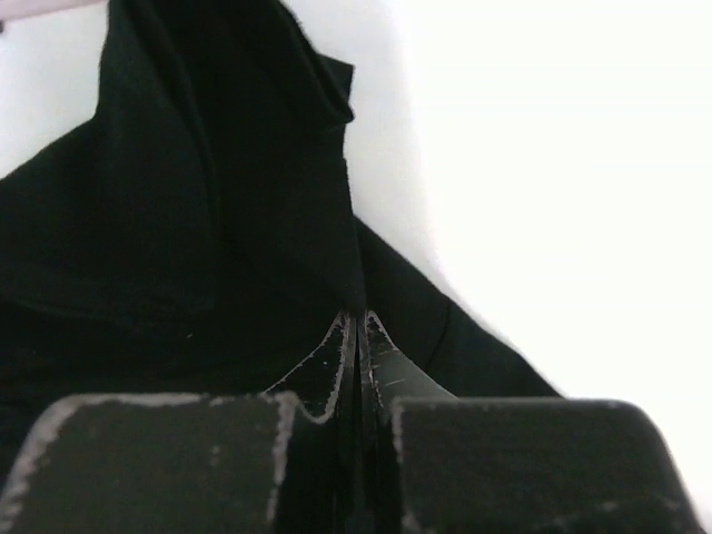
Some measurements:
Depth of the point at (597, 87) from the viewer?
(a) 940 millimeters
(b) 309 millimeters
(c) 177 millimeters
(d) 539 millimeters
c

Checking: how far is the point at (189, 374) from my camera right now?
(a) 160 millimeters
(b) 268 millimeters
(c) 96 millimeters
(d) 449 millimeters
a

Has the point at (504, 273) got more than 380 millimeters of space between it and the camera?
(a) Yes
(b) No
b

